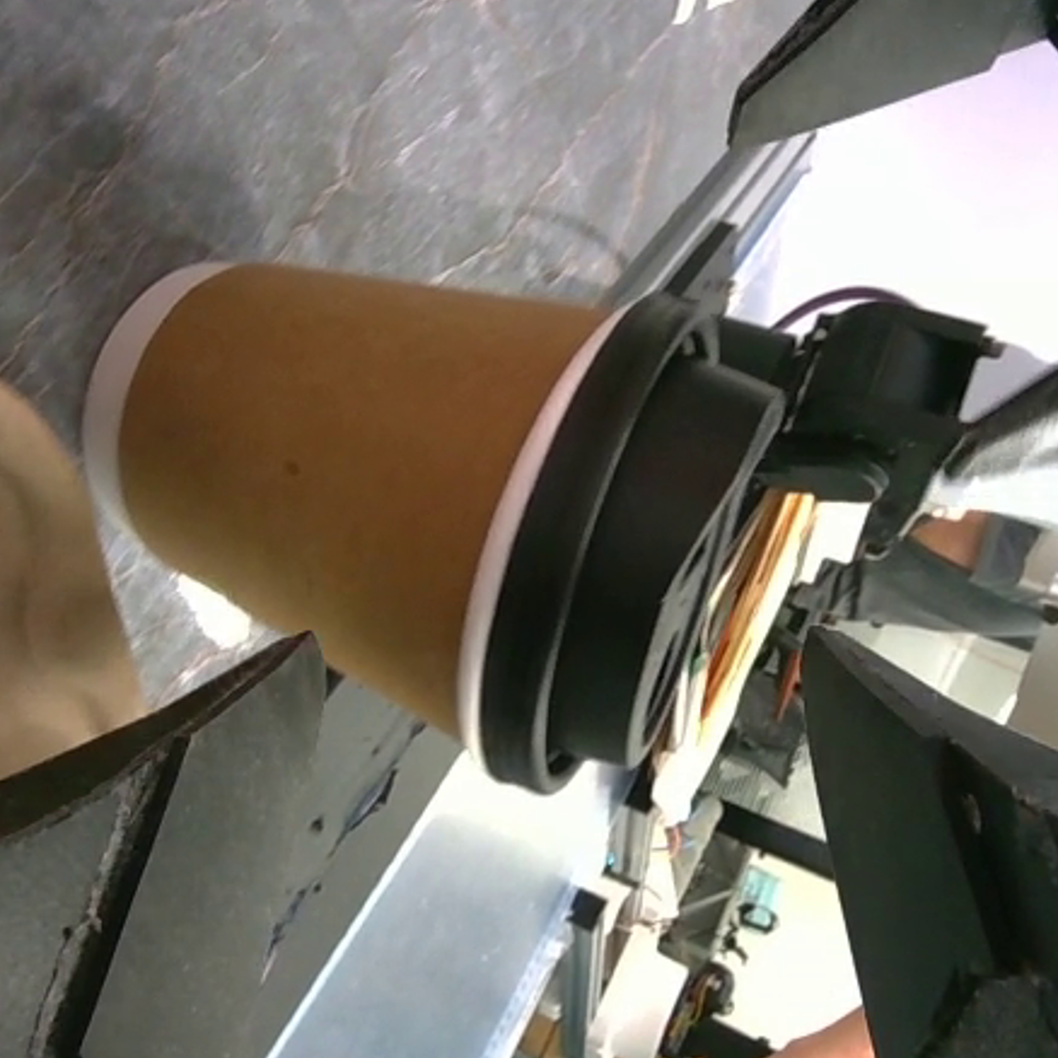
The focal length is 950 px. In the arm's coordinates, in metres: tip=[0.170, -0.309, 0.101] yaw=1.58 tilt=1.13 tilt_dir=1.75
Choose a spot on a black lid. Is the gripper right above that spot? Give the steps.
Black lid: pixel (617, 556)
Where the gripper would land: (169, 514)
Gap right in the image: about 0.001 m
Gap up in the image: about 0.024 m, after correcting for the viewing angle (in raw pixels, the point is below the landing spot)
Image right, in the arm's axes = (cos(yaw), sin(yaw)) = (cos(1.58), sin(1.58)) = (-0.009, 1.000)
Image up, in the arm's axes = (-sin(yaw), cos(yaw)) = (-1.000, -0.009)
Move = gap right * image right + gap up * image up = 0.001 * (-0.009, 1.000) + 0.024 * (-1.000, -0.009) = (-0.024, 0.001) m
New position = tip + move = (0.170, -0.309) + (-0.024, 0.001) = (0.146, -0.308) m
Length of the move = sqrt((-0.024)^2 + 0.001^2) = 0.024 m
Lined up (within 0.02 m)? 0.024 >= 0.02, so no
